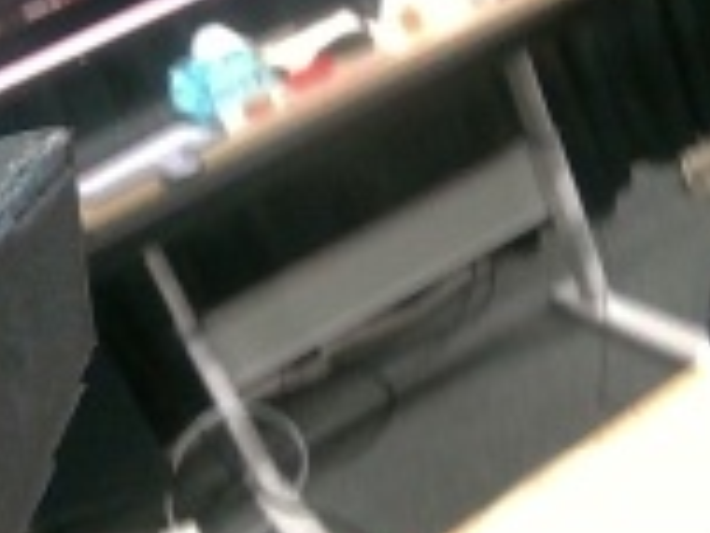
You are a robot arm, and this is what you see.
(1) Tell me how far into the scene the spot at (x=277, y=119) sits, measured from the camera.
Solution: 49.6 inches
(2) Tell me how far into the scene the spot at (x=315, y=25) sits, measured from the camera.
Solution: 65.8 inches
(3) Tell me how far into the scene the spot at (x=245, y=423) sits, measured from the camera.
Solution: 67.8 inches
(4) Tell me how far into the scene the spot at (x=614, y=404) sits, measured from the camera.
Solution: 67.9 inches
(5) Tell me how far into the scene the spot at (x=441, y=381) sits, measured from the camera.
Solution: 79.1 inches
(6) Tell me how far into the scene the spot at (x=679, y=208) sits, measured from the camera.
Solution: 89.8 inches
